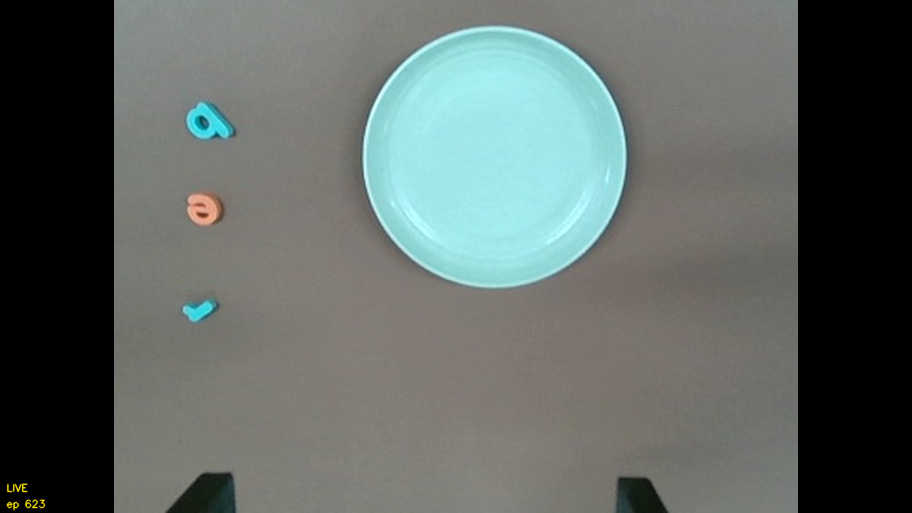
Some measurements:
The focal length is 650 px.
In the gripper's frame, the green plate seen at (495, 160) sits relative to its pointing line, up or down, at 9.4 cm up.
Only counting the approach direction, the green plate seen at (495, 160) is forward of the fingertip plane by 36.0 cm.
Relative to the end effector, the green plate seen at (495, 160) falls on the right.
